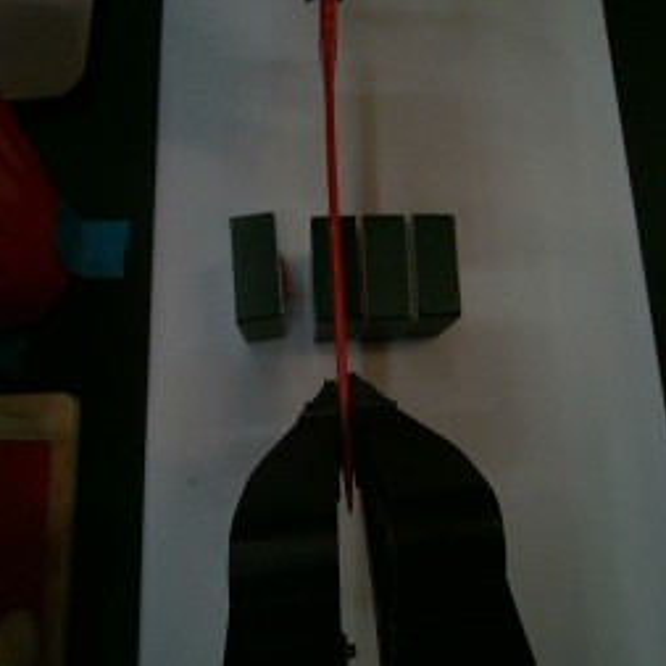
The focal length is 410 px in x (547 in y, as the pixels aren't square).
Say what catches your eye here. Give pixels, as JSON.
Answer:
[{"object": "knife", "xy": [335, 209]}]

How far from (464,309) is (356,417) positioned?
10.2 centimetres

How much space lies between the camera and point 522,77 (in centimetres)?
21.6

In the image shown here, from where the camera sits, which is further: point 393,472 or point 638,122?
point 638,122

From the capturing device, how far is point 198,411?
0.180 meters

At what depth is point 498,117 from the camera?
211 mm

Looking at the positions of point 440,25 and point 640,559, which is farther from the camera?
point 440,25

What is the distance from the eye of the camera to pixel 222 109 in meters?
0.208

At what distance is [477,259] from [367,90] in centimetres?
8.8

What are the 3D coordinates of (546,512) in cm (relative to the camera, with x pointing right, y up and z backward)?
(9.4, -5.9, -17.5)

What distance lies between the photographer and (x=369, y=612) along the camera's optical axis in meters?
0.166

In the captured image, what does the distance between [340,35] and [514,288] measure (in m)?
0.136

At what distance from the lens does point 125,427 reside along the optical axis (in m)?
0.178

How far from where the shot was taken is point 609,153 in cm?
20.9

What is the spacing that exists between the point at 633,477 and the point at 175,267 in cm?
22.2

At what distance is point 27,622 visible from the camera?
158 mm

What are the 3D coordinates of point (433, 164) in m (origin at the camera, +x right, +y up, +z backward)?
(0.051, 0.064, -0.205)

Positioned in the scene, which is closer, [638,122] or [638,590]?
[638,590]
